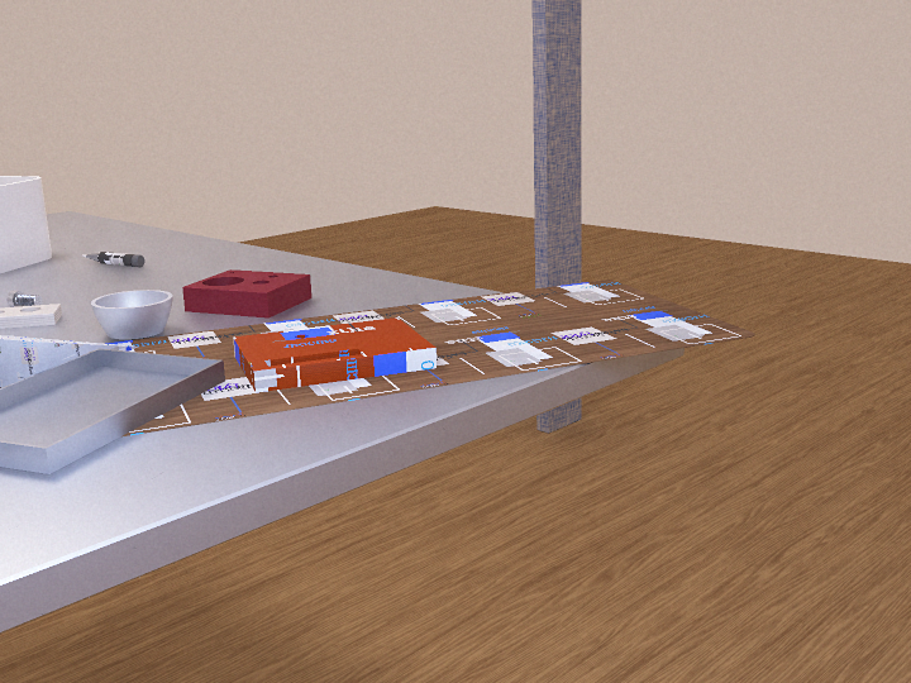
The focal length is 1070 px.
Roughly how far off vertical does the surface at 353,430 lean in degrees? About 90 degrees.
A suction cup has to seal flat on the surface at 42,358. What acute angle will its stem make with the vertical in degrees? About 90 degrees.
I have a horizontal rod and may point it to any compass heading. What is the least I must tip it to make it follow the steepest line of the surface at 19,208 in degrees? About 90 degrees.
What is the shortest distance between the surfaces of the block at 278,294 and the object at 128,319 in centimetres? About 4.6 cm.
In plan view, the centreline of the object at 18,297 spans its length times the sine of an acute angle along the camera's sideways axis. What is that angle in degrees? About 68 degrees.
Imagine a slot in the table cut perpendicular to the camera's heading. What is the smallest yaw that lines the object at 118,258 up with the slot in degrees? About 29 degrees.
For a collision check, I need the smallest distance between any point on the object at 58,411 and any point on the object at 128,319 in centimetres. About 7.9 cm.
